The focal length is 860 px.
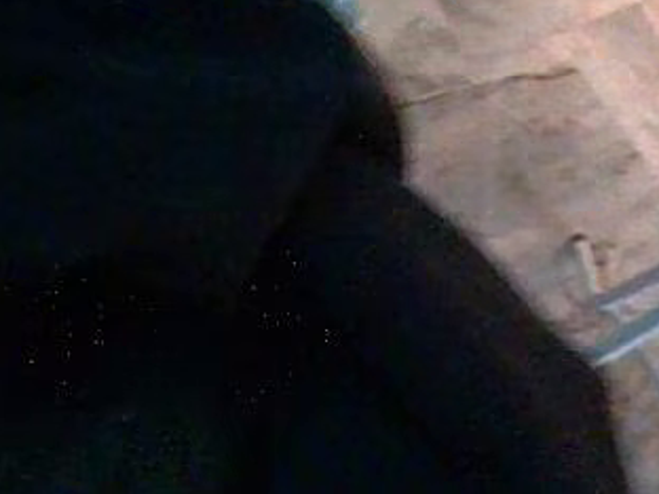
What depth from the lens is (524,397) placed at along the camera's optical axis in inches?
3.52

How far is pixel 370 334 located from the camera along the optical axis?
0.302ft

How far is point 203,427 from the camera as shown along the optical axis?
0.277ft

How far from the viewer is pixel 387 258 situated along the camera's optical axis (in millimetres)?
91

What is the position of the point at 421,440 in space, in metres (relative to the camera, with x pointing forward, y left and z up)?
(0.090, -0.010, -0.021)

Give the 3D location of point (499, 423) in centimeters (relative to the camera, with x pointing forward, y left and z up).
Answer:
(8.8, -1.8, -1.9)

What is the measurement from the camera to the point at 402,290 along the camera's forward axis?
0.09 m

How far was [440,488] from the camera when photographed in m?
0.09

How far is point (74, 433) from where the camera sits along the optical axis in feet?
0.24

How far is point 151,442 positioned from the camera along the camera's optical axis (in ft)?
0.25

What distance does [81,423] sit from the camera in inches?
2.93
